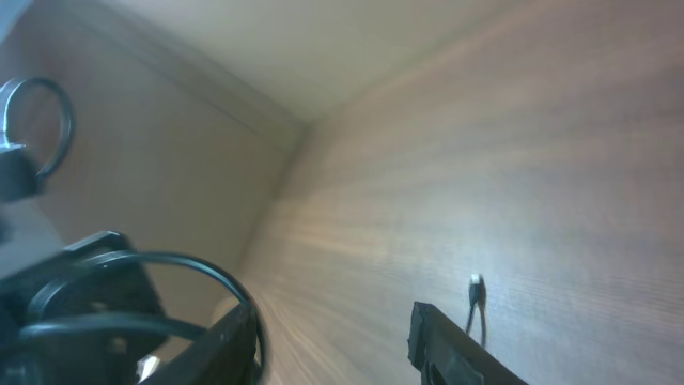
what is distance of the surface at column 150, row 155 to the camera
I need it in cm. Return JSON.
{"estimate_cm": 92.9}
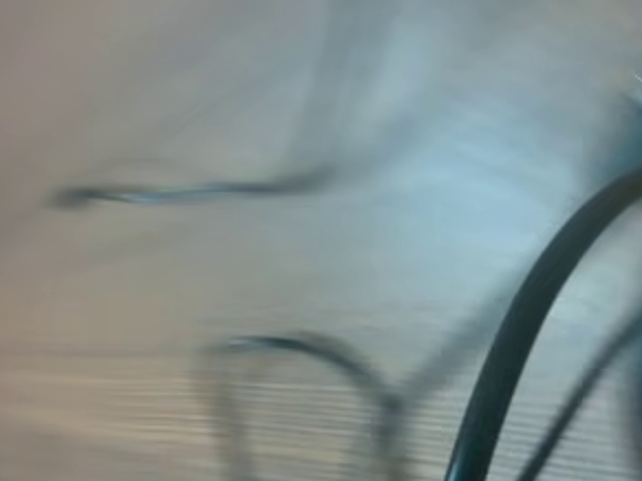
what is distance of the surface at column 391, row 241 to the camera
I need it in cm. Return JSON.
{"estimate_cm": 24.1}
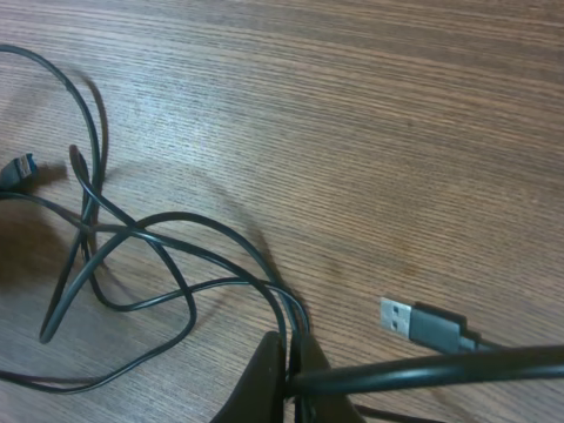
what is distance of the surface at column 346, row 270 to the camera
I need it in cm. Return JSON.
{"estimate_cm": 18.9}
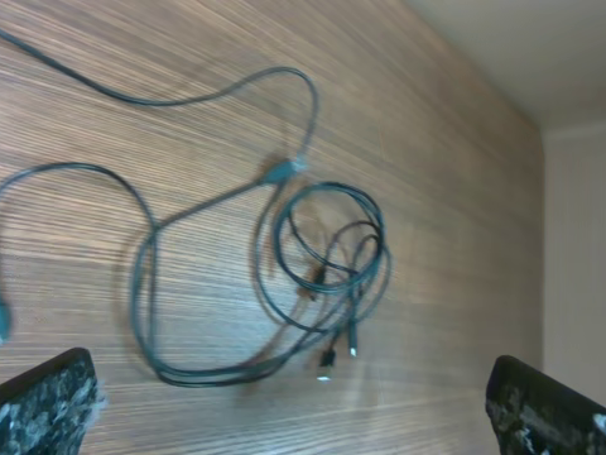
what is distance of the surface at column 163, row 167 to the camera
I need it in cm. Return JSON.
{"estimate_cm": 30.5}
